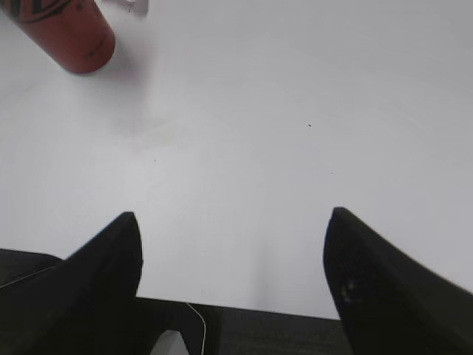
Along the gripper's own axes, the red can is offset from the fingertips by 11.2 centimetres to the left, 5.3 centimetres up and 17.6 centimetres forward.
